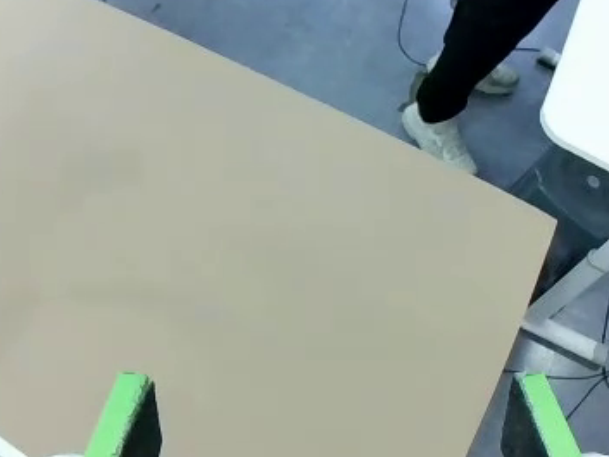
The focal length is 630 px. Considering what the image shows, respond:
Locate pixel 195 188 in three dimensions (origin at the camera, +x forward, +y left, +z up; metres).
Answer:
(0.795, 0.140, 0.050)

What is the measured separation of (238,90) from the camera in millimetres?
864

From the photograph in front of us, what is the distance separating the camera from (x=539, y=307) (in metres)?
1.525

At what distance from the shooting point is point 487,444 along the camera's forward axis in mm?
1530

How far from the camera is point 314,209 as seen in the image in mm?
792

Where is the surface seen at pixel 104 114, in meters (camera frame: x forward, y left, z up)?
(0.836, 0.281, 0.157)

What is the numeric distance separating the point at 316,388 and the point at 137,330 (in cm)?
21.9

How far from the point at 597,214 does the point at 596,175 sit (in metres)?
0.108

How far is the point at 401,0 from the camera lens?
2.156 metres

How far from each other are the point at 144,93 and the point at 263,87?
170 mm

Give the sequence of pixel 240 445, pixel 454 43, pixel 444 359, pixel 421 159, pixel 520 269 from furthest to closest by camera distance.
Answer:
1. pixel 454 43
2. pixel 421 159
3. pixel 520 269
4. pixel 444 359
5. pixel 240 445

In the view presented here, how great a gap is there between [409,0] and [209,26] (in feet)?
2.398

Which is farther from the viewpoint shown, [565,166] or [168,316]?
[565,166]

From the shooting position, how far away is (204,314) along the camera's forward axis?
2.375 feet

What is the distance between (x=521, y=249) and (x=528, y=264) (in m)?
0.023

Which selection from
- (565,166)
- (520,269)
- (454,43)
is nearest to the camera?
(520,269)

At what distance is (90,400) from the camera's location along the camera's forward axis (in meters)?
0.671

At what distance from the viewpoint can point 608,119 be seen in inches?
35.19

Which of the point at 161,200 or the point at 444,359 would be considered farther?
the point at 161,200

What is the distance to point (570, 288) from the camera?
1.386 meters

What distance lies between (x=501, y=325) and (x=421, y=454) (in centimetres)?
19.0

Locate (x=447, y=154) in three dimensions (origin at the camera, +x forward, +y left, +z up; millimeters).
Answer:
(1824, -426, 221)
